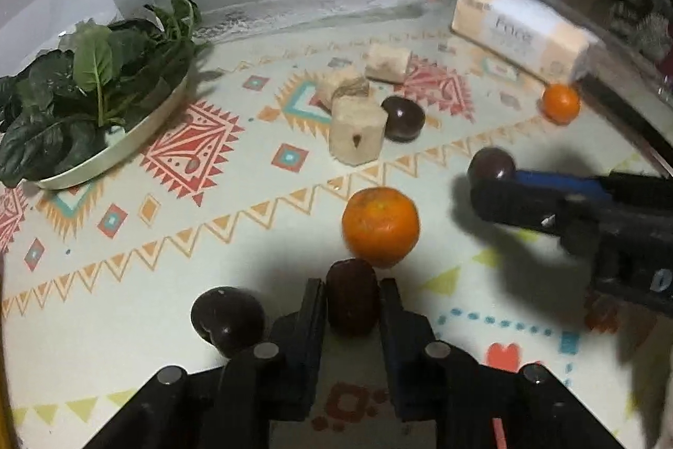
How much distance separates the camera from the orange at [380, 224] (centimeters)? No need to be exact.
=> Its depth is about 12cm.
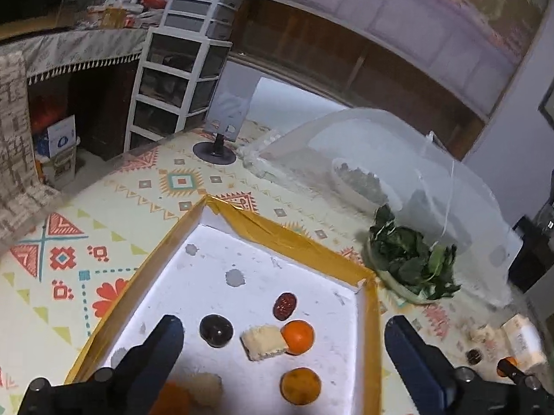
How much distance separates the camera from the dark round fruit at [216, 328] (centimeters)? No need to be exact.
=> Its depth is about 21cm.
